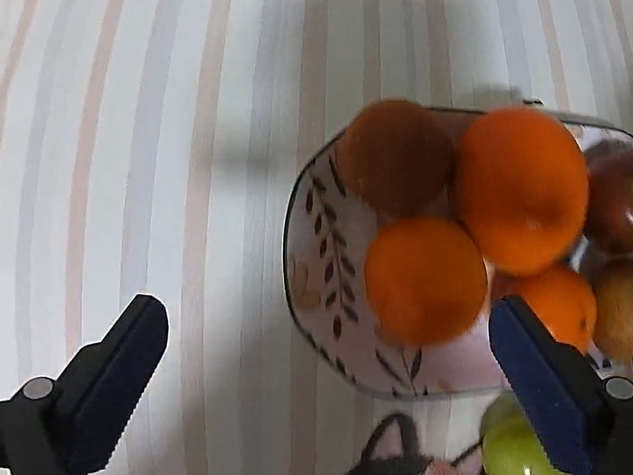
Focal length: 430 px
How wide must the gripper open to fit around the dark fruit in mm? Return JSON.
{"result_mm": 57}
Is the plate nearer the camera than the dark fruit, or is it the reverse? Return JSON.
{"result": "dark fruit"}
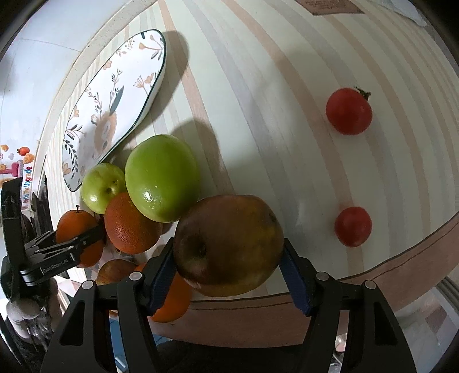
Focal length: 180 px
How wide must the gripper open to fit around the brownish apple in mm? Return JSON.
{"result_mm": 58}
